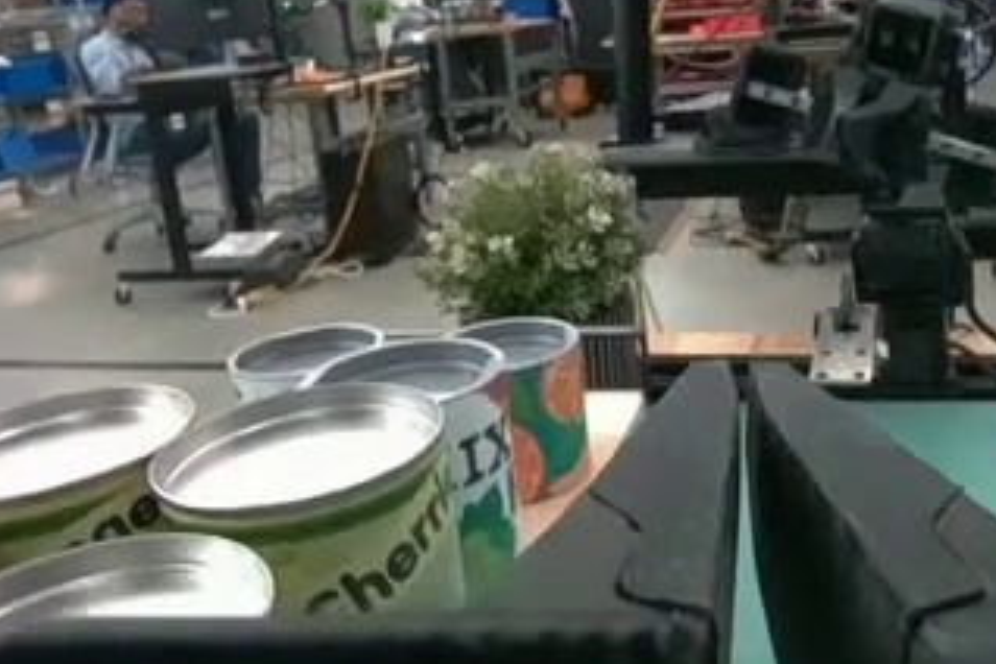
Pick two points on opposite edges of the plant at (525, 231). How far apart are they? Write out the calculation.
Real size ≈ 14.9 cm
Endpoints: (437, 229), (644, 235)
Size in pixels = √((644 − 437)² + (235 − 229)²) = 207 px
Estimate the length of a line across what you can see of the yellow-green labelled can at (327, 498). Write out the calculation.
Real size ≈ 6.2 cm
Endpoints: (161, 505), (452, 494)
Size in pixels = √((452 − 161)² + (505 − 494)²) = 291 px
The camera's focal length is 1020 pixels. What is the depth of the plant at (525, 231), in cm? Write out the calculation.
Distance from the camera = focal length × real size ÷ size in pixels = 1020 × 14.9 ÷ 207 = 73.4 cm
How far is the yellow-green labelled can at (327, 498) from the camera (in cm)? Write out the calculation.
Distance from the camera = focal length × real size ÷ size in pixels = 1020 × 6.2 ÷ 291 = 21.7 cm
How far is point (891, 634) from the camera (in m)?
0.06
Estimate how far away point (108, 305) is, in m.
4.31
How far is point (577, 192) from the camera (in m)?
0.73
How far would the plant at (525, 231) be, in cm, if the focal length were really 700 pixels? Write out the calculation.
Distance from the camera = focal length × real size ÷ size in pixels = 700 × 14.9 ÷ 207 = 50.4 cm
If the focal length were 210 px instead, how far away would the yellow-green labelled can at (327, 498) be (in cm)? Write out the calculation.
Distance from the camera = focal length × real size ÷ size in pixels = 210 × 6.2 ÷ 291 = 4.5 cm
